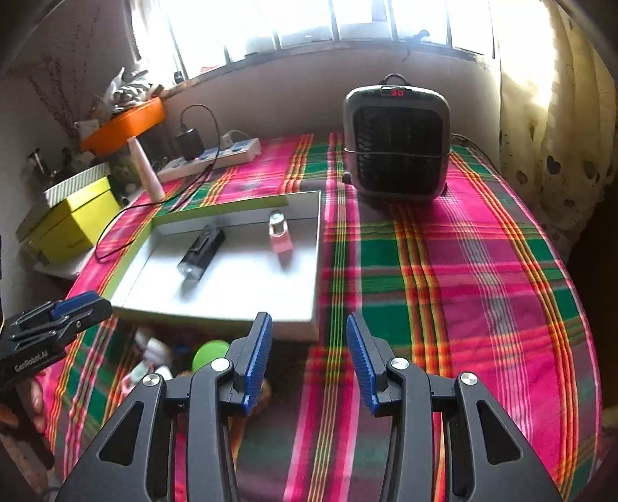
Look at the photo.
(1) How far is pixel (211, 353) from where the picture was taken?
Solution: The camera is 0.142m from pixel (211, 353).
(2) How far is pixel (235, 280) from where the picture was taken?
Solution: The camera is 0.223m from pixel (235, 280).
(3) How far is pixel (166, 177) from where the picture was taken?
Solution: The camera is 0.462m from pixel (166, 177).
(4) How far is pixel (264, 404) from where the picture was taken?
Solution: The camera is 0.142m from pixel (264, 404).
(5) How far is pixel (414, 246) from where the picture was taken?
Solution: The camera is 0.214m from pixel (414, 246).
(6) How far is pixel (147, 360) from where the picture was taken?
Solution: The camera is 0.152m from pixel (147, 360).
